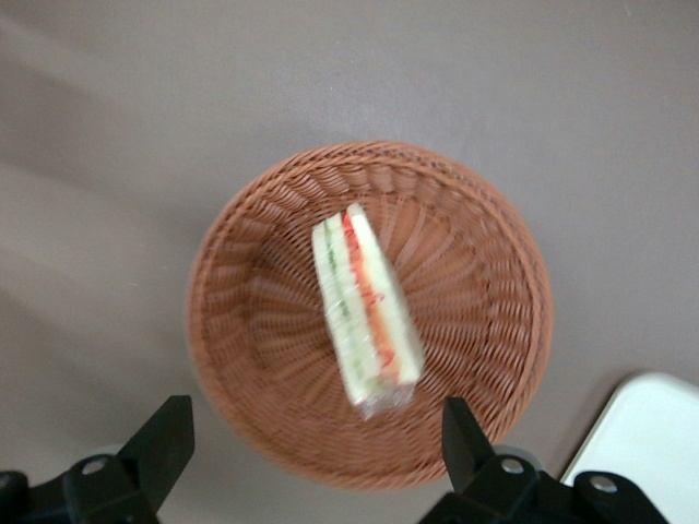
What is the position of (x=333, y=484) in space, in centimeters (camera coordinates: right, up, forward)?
(-1.6, -18.8, 36.7)

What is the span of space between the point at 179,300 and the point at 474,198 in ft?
0.918

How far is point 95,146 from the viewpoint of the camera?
375 millimetres

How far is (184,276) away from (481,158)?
28.8 centimetres

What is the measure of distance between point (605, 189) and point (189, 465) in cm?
47.6

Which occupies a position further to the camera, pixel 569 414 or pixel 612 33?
pixel 569 414

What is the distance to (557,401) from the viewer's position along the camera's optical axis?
0.402 metres

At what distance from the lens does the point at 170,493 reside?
0.438 metres

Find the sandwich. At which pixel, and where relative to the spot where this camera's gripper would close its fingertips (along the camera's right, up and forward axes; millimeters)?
(365, 317), offset (21, 19, 124)

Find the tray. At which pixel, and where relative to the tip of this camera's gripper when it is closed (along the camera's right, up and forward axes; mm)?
(643, 436), offset (290, -109, 239)

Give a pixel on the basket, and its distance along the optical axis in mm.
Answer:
[251, 329], 387 mm

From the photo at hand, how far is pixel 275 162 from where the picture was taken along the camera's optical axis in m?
0.372

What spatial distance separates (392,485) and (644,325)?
270 millimetres

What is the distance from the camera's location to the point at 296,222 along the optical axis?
1.202 feet

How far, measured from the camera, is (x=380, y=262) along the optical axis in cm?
30.7

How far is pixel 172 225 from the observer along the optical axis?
1.265ft

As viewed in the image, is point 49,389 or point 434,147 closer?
point 434,147

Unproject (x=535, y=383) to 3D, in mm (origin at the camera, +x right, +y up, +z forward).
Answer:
(147, -93, 339)

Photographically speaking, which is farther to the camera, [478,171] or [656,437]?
[656,437]

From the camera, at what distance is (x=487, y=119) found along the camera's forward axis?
35.7 centimetres
